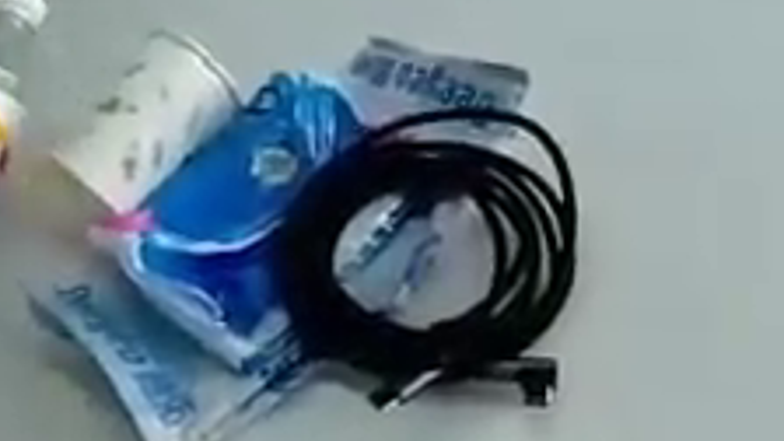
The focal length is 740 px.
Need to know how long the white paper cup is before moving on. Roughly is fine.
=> 4 in
